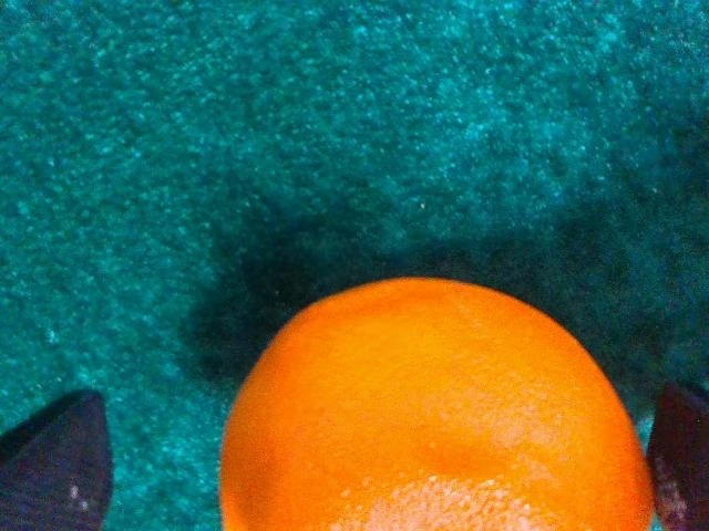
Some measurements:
Q1. How far must the arm move sideways so the gripper is aligned with the orange at (412, 403)?
A1. Approximately 0.4 cm right.

Q2. What depth would a depth sensor at the camera report for the orange at (412, 403)?
A2. Maybe 9.9 cm.

Q3. Camera frame question: should the TCP go up or down to point at the orange at (412, 403)?
A3. The gripper should go up.

